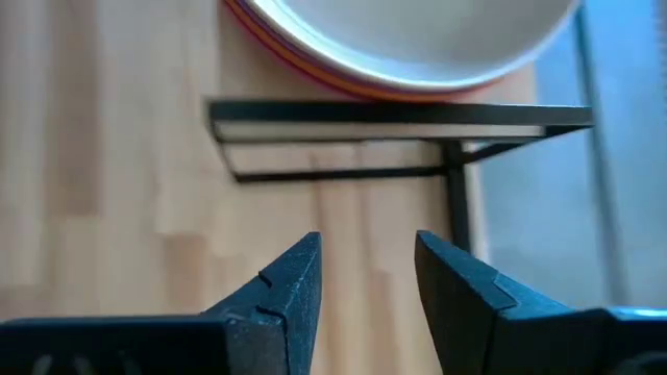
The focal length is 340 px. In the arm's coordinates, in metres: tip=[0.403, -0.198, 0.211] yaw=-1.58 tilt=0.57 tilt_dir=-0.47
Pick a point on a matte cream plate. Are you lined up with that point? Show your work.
Matte cream plate: pixel (420, 46)
Spot straight below the gripper: (288, 240)
Offset right in the image ≈ 0.041 m
Offset up in the image ≈ 0.097 m
Image right, in the arm's axes = (cos(yaw), sin(yaw)) = (cos(-1.58), sin(-1.58)) = (-0.009, -1.000)
Image up, in the arm's axes = (-sin(yaw), cos(yaw)) = (1.000, -0.009)
Move = offset right × image right + offset up × image up = 0.041 × (-0.009, -1.000) + 0.097 × (1.000, -0.009) = (0.097, -0.042) m
New position = tip + move = (0.403, -0.198) + (0.097, -0.042) = (0.500, -0.240) m
Distance to move = √(0.097² + (-0.042)²) = 0.106 m
Lined up (within 0.02 m)? 0.106 ≥ 0.02, so no
